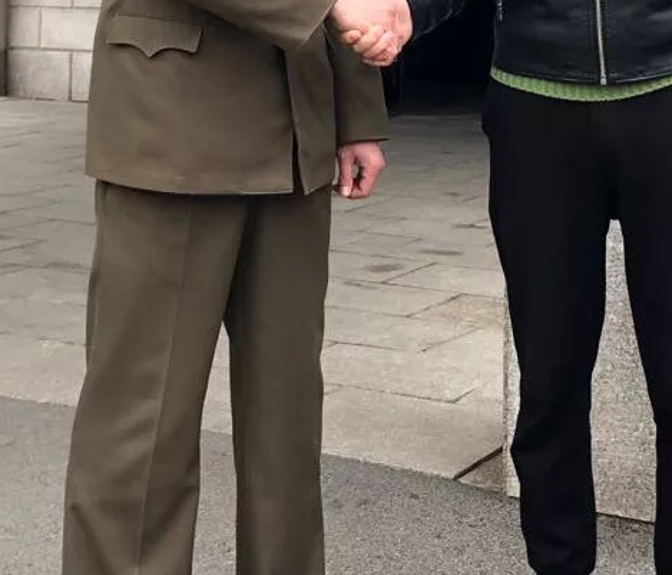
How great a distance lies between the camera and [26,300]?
6.77 m

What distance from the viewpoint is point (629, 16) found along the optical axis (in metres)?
2.85

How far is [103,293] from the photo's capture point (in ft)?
9.48

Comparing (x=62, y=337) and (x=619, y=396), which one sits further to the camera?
(x=62, y=337)

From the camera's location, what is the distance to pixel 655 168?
2.90 metres

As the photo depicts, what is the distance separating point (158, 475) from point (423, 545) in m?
1.24

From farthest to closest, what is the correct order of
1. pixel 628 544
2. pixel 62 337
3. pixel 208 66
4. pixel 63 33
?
pixel 63 33
pixel 62 337
pixel 628 544
pixel 208 66

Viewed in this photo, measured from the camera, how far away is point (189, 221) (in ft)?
9.38

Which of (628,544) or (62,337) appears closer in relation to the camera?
(628,544)

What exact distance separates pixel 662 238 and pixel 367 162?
0.53 m

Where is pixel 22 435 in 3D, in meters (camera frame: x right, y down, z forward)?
(-0.88, 0.41, 4.93)

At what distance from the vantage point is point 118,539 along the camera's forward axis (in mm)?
2913

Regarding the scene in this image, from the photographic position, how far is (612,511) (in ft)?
13.7

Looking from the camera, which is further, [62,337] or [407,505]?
[62,337]

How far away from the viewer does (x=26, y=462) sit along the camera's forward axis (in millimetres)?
4672

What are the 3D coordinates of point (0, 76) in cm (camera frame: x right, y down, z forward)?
(-292, -184, 1514)

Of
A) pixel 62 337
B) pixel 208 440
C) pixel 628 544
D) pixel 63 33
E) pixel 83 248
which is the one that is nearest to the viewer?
pixel 628 544

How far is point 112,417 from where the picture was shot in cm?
290

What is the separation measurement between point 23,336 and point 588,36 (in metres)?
3.68

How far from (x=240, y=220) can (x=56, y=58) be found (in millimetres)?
12264

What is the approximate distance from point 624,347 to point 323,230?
50.7 inches

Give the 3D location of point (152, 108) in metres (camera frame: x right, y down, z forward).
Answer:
(-0.30, -0.29, 2.79)

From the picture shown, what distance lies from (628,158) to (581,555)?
0.77m
